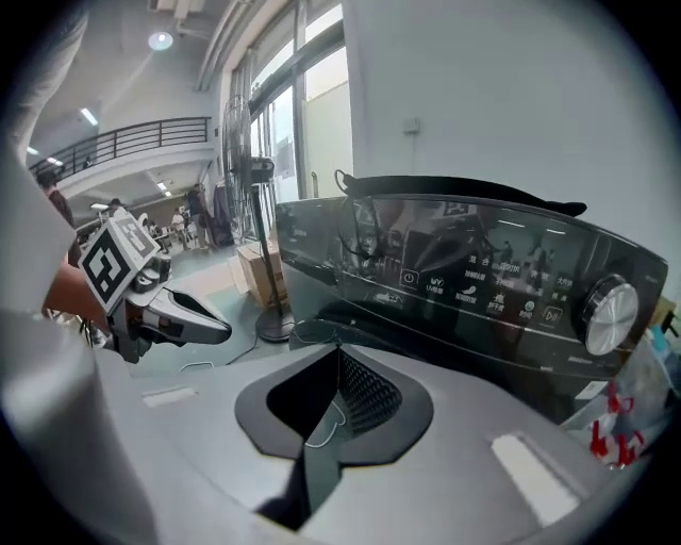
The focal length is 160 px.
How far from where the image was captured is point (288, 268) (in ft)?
1.061

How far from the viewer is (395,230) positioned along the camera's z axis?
138mm

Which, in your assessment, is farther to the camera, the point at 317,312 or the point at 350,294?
the point at 317,312

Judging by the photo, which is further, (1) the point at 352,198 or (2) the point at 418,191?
(1) the point at 352,198

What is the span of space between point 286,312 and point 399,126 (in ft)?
4.649

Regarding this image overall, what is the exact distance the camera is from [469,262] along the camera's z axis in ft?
0.341

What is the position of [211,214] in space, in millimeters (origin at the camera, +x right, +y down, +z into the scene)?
(-2929, -1205, 2960)

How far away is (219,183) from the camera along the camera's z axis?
243.6 cm

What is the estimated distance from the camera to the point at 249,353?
0.880m

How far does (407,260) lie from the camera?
0.458ft

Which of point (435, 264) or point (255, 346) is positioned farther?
point (255, 346)

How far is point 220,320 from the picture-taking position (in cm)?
17.8

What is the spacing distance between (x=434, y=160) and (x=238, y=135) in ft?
11.990

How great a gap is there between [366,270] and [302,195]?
184.8cm

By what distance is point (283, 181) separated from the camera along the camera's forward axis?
76.38 inches

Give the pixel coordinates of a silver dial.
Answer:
(604, 314)

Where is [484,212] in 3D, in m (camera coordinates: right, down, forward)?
(0.101, -0.039, 0.088)

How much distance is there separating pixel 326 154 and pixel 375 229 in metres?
1.595
